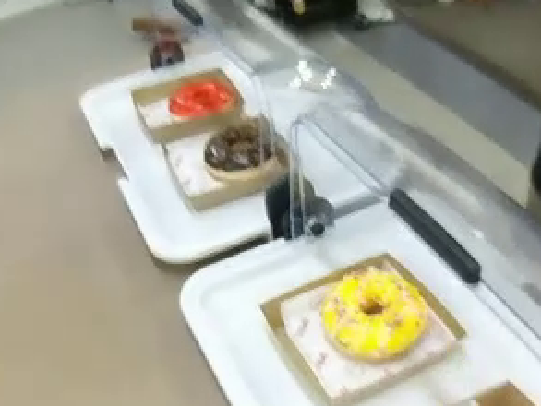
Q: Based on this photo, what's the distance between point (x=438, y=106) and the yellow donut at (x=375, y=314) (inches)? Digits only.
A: 86.6
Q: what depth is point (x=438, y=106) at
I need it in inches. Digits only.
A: 104.1
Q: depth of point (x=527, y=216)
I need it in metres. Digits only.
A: 0.462
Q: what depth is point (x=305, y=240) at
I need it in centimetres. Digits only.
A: 68.5
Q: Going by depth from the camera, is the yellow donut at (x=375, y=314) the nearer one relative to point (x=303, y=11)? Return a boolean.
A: true
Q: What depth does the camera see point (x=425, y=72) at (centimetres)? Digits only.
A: 288.8
